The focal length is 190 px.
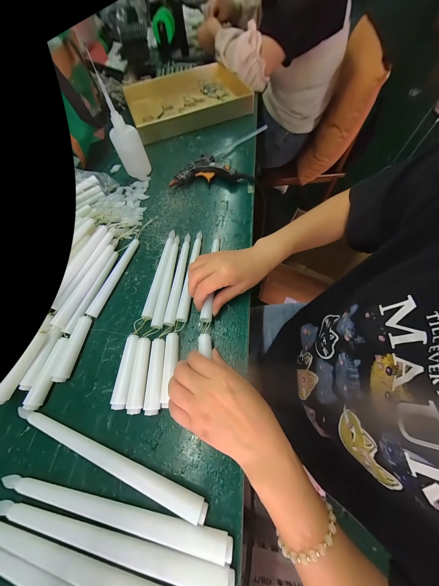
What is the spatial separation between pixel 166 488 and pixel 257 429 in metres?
0.118

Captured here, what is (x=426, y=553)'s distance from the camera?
16.0 centimetres

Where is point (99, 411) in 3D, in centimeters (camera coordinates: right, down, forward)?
(-14.9, 14.8, 24.2)

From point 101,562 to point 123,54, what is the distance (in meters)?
1.060

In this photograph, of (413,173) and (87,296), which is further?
(87,296)

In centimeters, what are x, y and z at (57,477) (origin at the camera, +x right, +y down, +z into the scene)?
(-17.9, 20.4, 21.5)

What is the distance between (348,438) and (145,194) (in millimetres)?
527

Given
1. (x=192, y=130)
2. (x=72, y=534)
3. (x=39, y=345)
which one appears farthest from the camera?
(x=192, y=130)

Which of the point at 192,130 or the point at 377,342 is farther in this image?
the point at 192,130

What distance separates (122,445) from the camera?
226mm

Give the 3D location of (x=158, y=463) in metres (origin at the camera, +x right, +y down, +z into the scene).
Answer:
(-0.069, 0.190, 0.217)

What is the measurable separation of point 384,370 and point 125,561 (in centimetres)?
31.1

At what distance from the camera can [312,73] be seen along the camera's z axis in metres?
0.637

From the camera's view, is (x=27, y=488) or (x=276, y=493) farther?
(x=27, y=488)

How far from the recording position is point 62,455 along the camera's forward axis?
22.5 cm

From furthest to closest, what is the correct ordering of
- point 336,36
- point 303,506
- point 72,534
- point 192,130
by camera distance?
point 336,36 → point 192,130 → point 72,534 → point 303,506

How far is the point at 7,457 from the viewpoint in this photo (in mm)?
225

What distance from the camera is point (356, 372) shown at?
24.6 centimetres

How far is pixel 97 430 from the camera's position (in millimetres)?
232

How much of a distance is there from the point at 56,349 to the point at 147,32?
1013 millimetres

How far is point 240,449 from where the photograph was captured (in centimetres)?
18.0

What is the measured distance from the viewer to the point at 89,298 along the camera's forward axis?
0.297m

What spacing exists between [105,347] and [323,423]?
35.4 centimetres
